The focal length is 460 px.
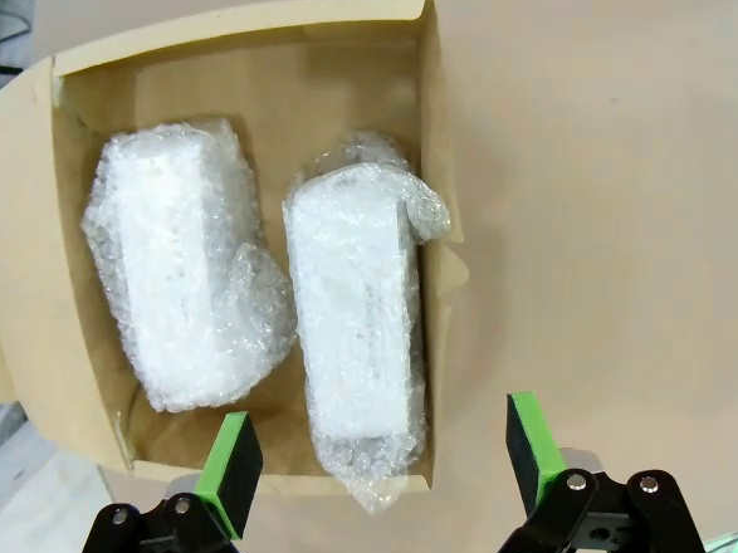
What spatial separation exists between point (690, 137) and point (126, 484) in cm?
54.3

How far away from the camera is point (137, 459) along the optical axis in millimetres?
233

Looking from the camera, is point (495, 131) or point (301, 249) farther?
point (495, 131)

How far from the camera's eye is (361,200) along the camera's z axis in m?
0.193

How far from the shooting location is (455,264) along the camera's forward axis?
0.662ft

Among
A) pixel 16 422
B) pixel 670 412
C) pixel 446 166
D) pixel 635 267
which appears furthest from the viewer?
pixel 16 422

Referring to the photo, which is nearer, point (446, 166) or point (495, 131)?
point (446, 166)

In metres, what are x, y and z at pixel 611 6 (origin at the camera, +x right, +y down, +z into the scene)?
(0.153, -0.173, 0.226)

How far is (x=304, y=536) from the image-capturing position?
0.357 meters

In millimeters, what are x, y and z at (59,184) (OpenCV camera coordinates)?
(-155, -47, 189)

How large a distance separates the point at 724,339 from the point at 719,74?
20.6 cm

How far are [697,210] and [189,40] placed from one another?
324 millimetres

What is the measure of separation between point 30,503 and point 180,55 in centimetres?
146.6

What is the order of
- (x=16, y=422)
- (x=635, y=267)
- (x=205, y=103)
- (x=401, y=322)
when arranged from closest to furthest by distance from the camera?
1. (x=401, y=322)
2. (x=205, y=103)
3. (x=635, y=267)
4. (x=16, y=422)

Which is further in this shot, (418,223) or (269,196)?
(269,196)

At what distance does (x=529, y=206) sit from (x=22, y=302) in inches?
12.40

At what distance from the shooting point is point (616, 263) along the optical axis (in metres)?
0.275

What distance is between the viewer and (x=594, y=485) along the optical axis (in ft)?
0.293

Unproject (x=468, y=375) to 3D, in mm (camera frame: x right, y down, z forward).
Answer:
(68, 67, 303)

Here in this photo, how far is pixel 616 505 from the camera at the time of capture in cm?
8.5

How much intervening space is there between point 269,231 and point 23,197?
5.93 inches

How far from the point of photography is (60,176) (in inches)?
7.46

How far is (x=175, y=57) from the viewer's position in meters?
0.231
